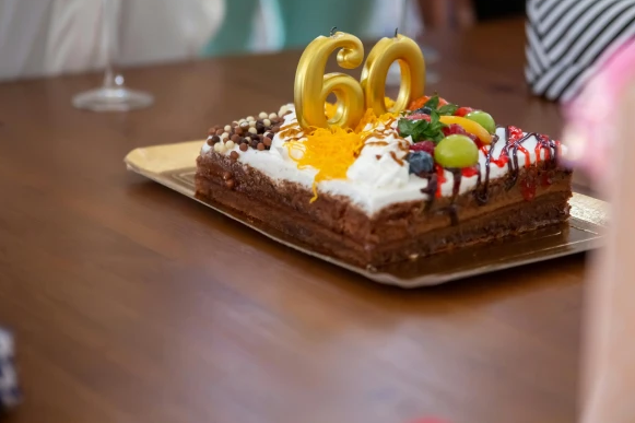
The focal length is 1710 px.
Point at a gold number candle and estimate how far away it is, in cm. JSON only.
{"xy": [329, 83], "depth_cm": 123.2}
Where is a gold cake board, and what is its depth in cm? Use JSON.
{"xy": [403, 272], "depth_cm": 112.2}
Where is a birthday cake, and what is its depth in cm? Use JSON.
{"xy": [383, 165], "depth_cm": 115.2}
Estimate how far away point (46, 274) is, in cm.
113.9
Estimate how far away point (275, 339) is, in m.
1.043
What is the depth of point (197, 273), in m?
1.143
